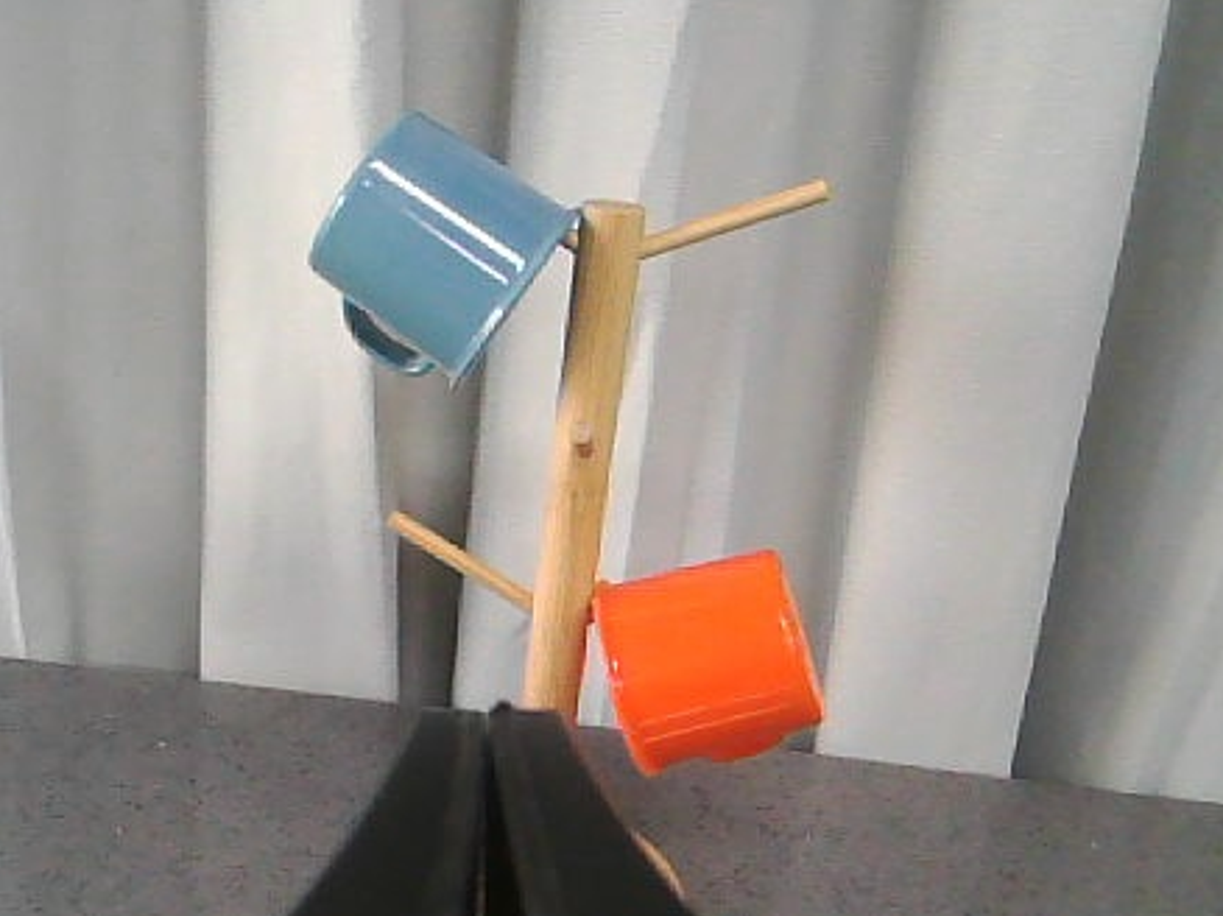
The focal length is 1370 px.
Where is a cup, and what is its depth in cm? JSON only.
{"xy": [436, 238], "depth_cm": 44.4}
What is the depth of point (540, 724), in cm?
11.7
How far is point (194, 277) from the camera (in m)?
0.67
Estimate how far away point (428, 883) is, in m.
0.09
